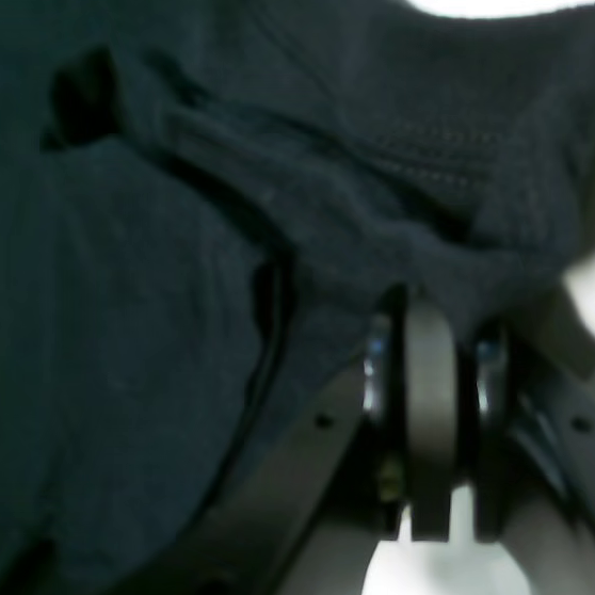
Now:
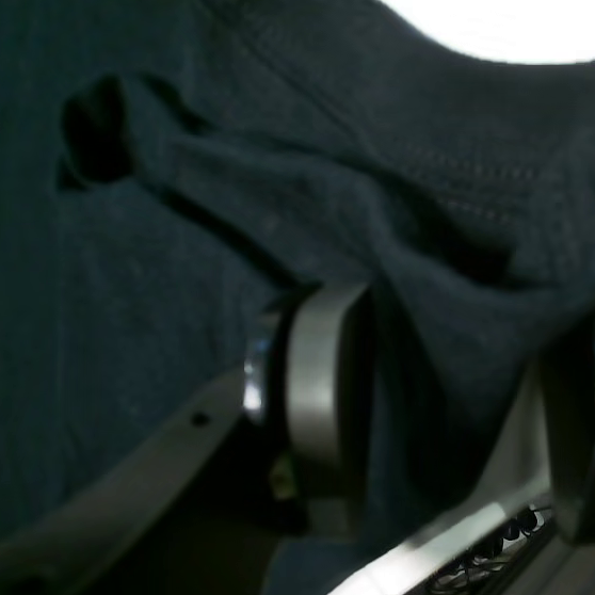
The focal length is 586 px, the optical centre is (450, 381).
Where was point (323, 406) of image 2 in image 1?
moved
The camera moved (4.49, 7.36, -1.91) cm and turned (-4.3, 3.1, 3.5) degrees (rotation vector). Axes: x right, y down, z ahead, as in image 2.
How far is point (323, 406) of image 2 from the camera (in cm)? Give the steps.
Match in image 1: it moved, so can't triangulate
Depth ≈ 8.7 cm
